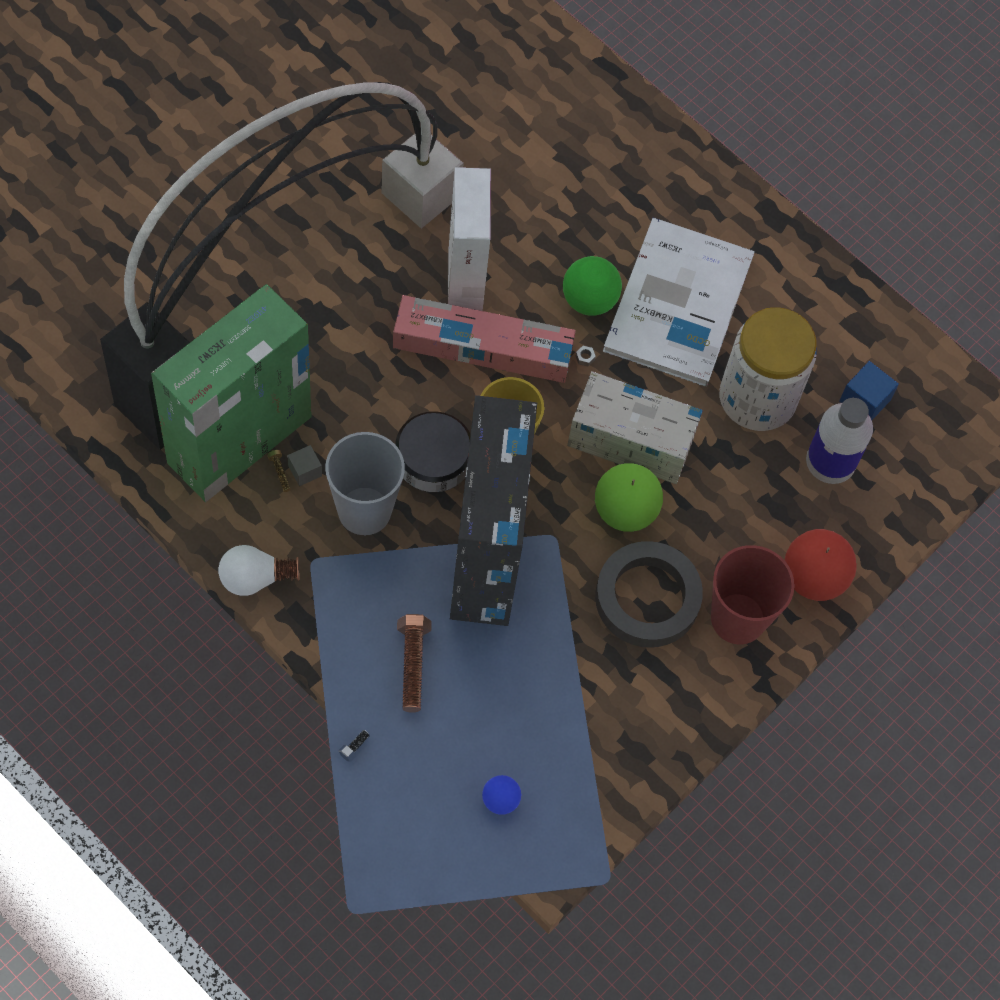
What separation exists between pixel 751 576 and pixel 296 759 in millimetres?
988

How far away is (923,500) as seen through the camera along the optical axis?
8.018 feet

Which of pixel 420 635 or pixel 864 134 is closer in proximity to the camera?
pixel 420 635

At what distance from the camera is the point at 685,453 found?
7.800 feet

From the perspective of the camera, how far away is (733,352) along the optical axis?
2.385 meters

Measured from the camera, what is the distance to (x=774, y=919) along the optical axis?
3.059 meters

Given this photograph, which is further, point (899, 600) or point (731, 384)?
point (899, 600)

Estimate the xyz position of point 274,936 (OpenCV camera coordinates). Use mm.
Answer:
(-307, 593, 3008)

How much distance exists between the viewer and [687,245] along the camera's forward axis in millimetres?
2544

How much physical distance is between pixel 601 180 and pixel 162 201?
578 mm

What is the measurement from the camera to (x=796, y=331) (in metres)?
2.365

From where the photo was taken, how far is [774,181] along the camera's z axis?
355.6 cm

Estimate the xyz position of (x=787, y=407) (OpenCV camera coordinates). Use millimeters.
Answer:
(315, -101, 2421)

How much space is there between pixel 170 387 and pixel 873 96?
1.799m

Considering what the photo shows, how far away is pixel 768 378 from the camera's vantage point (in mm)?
2358

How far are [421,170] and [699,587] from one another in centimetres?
57.0

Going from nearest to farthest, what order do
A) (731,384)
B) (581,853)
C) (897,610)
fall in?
(581,853), (731,384), (897,610)
